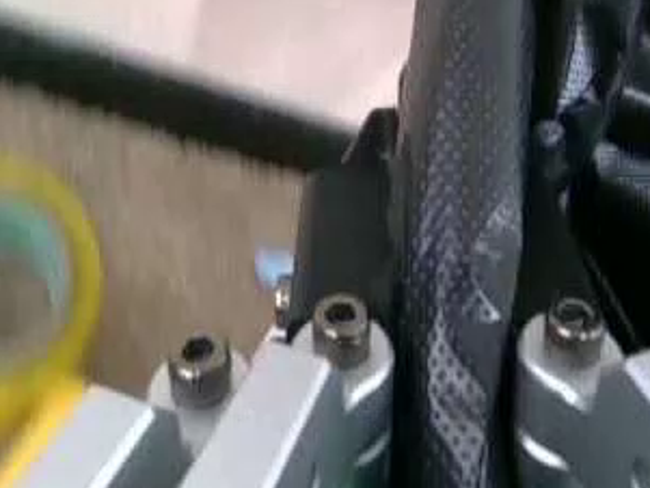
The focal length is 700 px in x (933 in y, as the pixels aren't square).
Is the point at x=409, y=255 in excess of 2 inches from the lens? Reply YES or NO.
YES
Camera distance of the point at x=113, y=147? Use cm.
It's 51.7 centimeters away.
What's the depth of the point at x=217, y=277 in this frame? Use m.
Looks like 0.514 meters.
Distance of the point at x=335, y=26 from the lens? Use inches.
About 18.9 inches.
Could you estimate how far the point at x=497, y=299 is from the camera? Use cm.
The point at x=497, y=299 sits about 9.5 centimeters away.
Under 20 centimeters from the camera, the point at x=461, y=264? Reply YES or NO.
YES
